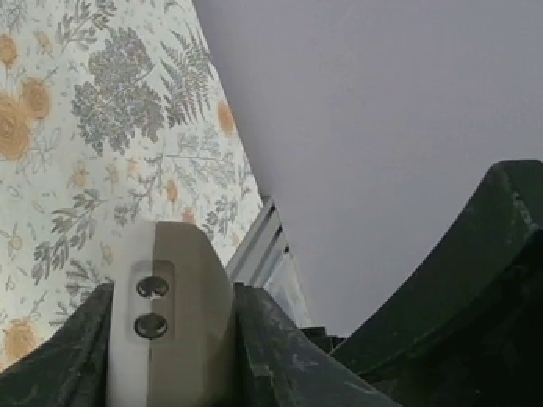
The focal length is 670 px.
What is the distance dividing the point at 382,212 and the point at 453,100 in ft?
0.510

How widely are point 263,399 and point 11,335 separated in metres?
0.353

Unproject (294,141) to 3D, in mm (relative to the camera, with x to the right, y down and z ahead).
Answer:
(25, -74, 817)

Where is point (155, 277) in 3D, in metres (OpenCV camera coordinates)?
(-0.020, 0.012, 0.111)

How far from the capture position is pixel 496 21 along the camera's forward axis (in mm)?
708

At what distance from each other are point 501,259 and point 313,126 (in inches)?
25.97

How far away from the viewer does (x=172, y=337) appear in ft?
0.336

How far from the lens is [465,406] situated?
7.17 inches

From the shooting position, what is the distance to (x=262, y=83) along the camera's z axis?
0.796 m

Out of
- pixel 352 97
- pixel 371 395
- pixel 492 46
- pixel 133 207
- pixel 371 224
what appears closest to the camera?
pixel 371 395

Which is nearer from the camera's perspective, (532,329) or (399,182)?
(532,329)

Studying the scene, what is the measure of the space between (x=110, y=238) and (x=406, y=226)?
1.392 feet

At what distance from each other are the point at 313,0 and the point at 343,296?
376 mm

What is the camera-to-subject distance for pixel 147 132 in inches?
23.71

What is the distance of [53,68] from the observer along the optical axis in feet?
1.603

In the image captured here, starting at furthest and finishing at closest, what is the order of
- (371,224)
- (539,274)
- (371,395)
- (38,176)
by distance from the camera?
(371,224) > (38,176) > (539,274) > (371,395)

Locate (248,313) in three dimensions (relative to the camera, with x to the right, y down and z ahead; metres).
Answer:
(-0.005, 0.020, 0.122)

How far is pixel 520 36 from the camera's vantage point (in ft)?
2.327

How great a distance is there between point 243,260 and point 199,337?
0.646 metres

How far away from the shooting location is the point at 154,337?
0.334 ft

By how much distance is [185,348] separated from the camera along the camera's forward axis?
101 mm

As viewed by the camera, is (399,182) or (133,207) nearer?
(133,207)
